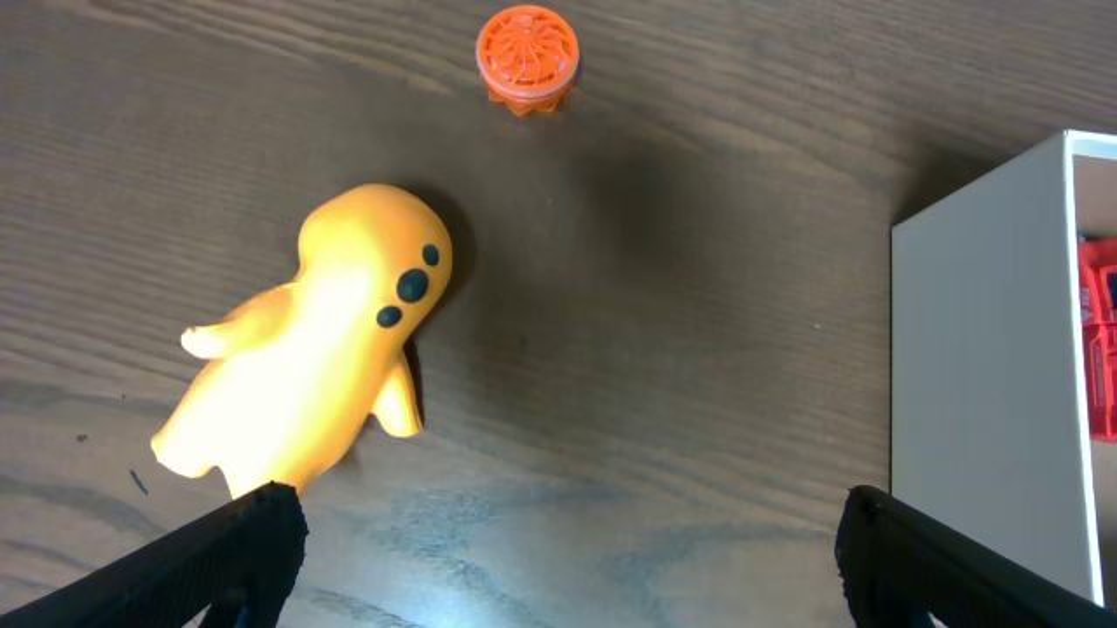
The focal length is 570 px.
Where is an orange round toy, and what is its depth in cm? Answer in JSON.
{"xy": [529, 58], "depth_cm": 28.1}
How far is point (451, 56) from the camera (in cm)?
30.6
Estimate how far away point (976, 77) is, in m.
0.32
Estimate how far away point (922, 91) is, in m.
0.32
